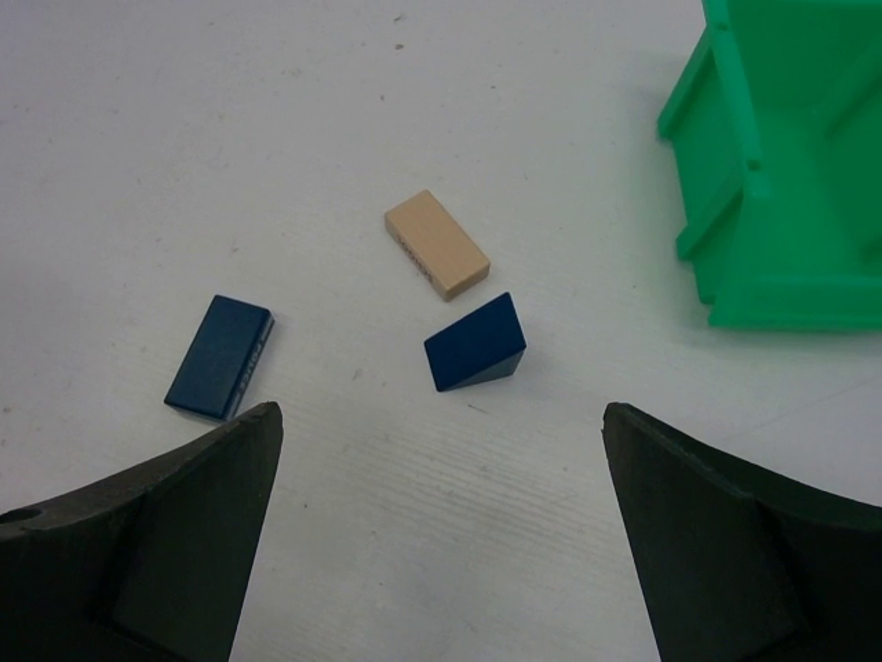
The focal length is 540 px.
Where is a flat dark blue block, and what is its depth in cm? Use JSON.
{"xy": [222, 356], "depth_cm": 25.8}
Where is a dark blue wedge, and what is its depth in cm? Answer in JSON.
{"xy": [476, 346], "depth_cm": 25.6}
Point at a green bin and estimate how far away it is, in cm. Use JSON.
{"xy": [786, 181], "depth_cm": 33.3}
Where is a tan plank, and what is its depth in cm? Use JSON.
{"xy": [437, 244], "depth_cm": 28.6}
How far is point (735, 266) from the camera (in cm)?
24.9
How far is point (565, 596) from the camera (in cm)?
23.8
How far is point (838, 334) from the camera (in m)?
0.29
